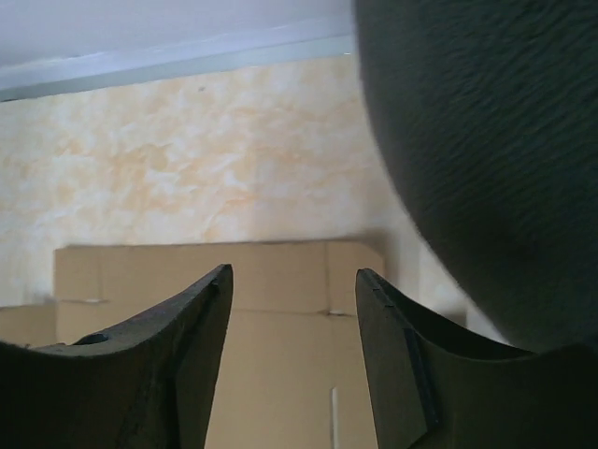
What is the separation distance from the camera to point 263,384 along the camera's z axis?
0.320 m

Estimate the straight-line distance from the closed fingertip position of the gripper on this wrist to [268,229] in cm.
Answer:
17.4

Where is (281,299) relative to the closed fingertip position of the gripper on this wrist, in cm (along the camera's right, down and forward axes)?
(-1.1, 4.2, 16.6)

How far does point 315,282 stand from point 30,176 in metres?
0.372

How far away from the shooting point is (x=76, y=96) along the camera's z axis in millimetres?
408

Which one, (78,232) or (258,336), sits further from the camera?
(78,232)

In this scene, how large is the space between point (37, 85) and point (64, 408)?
51.0 cm

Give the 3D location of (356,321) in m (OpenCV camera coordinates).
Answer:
(0.046, 0.075, 0.292)

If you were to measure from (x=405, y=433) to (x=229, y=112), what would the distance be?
309 mm

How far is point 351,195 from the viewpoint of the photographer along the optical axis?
11.64 inches

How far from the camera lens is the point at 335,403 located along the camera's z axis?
29.7 centimetres

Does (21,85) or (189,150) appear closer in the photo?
(189,150)

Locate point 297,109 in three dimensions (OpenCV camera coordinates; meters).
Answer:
(-0.001, -0.101, 0.313)

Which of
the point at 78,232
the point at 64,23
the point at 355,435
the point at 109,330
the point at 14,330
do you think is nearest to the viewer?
the point at 109,330

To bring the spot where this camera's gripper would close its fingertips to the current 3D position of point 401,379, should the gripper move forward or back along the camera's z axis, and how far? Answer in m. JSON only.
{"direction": "back", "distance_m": 0.063}

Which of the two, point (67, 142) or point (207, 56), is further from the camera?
point (67, 142)

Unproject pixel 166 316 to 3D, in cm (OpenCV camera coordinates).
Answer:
(-3.3, 2.2, 9.0)

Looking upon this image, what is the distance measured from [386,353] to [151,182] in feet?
1.074

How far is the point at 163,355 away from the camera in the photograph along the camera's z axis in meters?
0.074

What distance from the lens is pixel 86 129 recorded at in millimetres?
401

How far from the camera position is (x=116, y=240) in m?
0.382

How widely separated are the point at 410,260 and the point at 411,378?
21.0 centimetres

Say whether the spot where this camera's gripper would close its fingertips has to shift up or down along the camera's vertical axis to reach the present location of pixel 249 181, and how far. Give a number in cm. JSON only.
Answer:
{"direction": "up", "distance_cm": 6.2}

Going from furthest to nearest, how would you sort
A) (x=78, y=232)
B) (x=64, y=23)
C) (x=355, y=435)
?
1. (x=78, y=232)
2. (x=64, y=23)
3. (x=355, y=435)

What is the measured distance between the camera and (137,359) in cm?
6.2

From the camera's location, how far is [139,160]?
373 mm

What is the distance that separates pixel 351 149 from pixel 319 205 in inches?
2.07
